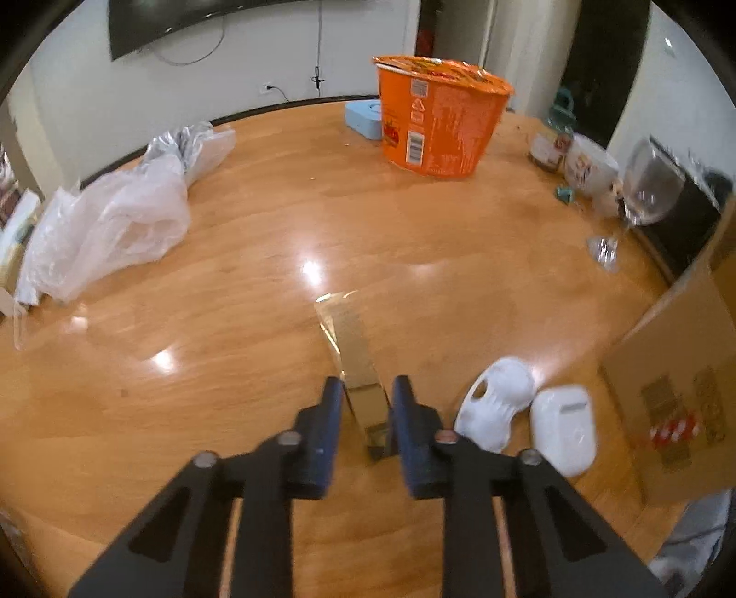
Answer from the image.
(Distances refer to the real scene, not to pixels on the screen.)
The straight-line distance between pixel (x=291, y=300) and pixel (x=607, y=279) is 28 cm.
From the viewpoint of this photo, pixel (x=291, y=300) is 17 cm away.
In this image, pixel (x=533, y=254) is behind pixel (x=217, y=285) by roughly 3 cm.
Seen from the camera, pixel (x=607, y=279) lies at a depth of 20 cm.
